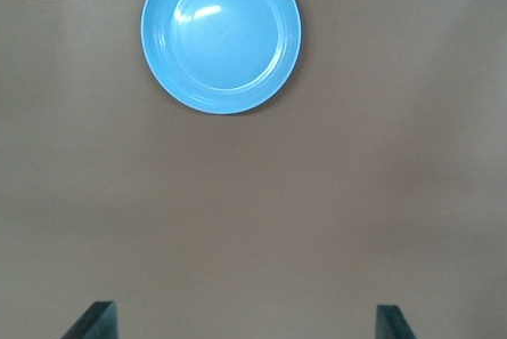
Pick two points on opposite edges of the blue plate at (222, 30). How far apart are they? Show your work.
Actual size: about 20.1 cm
Edges: (140, 31), (301, 31)
Size in the image = 301 - 140 = 161 px
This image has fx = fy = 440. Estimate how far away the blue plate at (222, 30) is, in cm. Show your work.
Depth = focal length * actual size / size in the image = 440 * 20.1 / 161 = 54.9 cm
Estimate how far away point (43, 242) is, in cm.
63.4
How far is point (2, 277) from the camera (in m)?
0.649
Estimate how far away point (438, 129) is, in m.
0.575
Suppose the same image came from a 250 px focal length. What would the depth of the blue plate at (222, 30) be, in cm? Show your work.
Depth = focal length * actual size / size in the image = 250 * 20.1 / 161 = 31.2 cm
